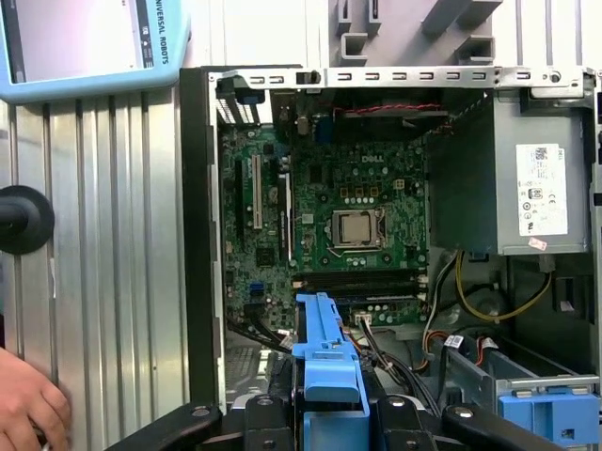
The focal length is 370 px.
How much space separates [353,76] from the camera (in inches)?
11.47

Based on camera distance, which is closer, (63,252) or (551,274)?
(551,274)

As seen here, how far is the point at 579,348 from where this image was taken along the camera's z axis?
334mm

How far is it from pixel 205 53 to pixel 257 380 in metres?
0.381

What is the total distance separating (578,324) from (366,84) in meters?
0.287

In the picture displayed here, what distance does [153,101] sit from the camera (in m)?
0.454

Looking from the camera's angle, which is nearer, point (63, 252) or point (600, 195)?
point (600, 195)

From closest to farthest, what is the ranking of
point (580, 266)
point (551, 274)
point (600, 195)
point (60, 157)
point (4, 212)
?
point (600, 195)
point (580, 266)
point (551, 274)
point (4, 212)
point (60, 157)

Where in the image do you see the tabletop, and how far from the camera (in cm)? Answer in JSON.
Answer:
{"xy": [112, 235], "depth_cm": 45.3}

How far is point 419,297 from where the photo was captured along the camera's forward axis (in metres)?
0.435

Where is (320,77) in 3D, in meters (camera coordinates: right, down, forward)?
(0.015, -0.119, 0.291)

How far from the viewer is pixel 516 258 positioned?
0.450 metres

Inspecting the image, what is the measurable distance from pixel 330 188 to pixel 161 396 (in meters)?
0.330

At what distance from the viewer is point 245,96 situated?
0.311 metres

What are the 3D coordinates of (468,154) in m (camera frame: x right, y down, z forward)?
(0.162, -0.073, 0.357)

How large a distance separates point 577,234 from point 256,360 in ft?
1.064

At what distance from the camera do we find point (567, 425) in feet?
0.993

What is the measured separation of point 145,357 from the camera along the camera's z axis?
45.5 centimetres
